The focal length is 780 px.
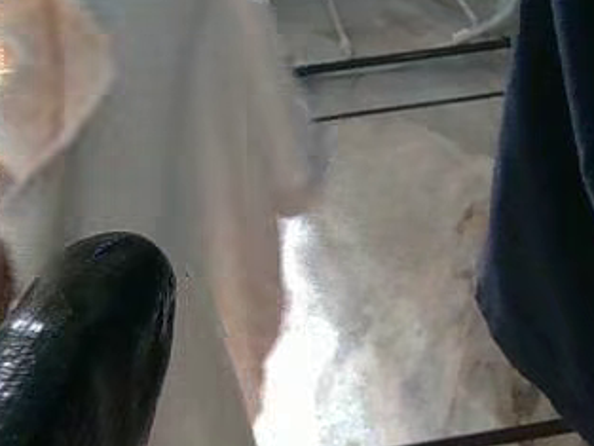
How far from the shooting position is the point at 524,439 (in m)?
0.807

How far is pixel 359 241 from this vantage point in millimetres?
1045

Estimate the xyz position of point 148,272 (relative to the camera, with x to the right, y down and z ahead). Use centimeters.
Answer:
(-1.7, 0.6, 9.2)

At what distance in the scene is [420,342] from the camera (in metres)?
0.916

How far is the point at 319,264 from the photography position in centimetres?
102.5

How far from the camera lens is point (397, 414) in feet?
2.804

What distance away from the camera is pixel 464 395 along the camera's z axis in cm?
86.0

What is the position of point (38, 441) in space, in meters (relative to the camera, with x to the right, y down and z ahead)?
(-0.021, 0.018, 0.063)

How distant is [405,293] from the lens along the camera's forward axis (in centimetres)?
97.2

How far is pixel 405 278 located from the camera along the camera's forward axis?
38.92 inches
